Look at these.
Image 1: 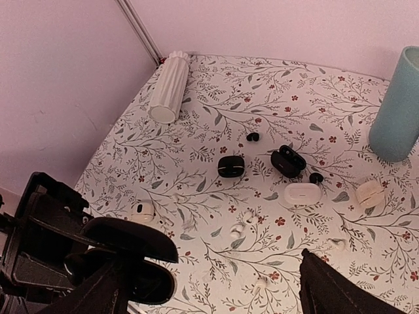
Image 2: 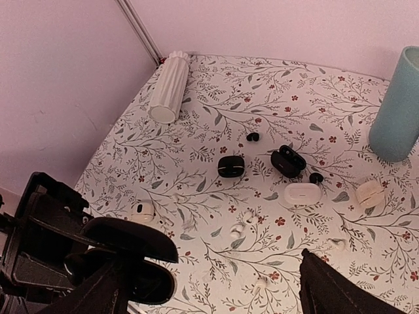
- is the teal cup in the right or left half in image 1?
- right
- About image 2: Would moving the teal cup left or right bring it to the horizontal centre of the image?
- left
